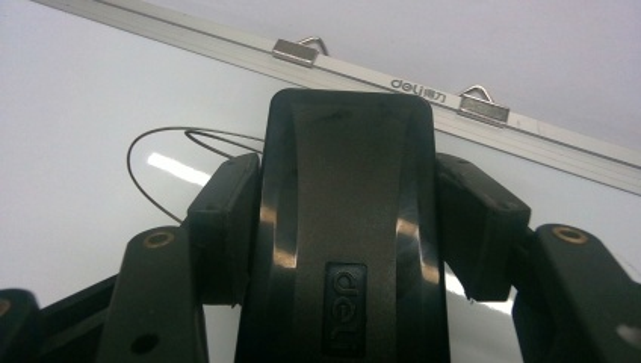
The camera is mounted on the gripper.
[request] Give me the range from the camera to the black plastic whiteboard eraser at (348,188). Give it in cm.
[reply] About 8.5 centimeters.
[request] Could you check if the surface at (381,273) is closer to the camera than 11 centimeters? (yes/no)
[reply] Yes.
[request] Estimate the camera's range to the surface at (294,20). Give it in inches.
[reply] About 6.4 inches.
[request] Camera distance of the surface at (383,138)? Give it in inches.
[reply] About 3.6 inches.
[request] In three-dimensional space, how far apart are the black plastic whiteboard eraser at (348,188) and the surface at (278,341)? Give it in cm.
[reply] About 3.9 centimeters.
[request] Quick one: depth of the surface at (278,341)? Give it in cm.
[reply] About 7.1 centimeters.
